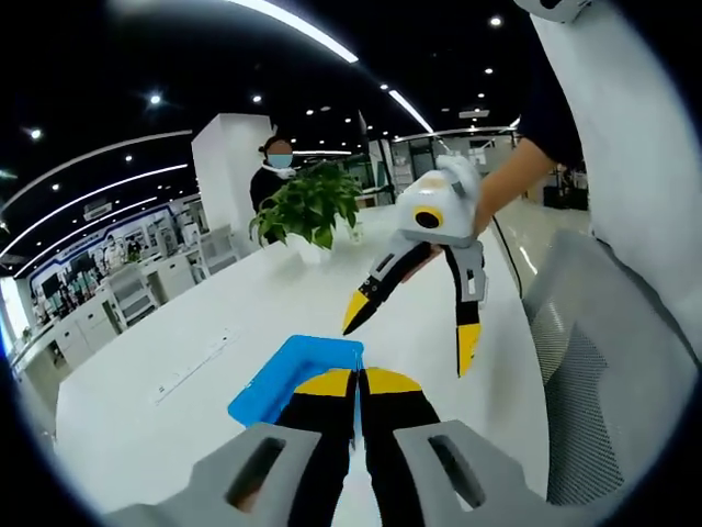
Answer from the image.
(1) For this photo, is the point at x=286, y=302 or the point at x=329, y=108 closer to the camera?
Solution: The point at x=286, y=302 is in front.
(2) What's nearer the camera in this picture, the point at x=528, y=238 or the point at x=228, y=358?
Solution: Going with the point at x=228, y=358.
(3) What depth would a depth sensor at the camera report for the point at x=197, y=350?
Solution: It's about 16.1 inches away.
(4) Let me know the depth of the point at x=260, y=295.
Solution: The camera is 25.4 inches from the point at x=260, y=295.
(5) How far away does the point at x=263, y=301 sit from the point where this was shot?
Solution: Roughly 23.8 inches.
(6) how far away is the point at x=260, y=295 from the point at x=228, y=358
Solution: Straight line: 11.2 inches.
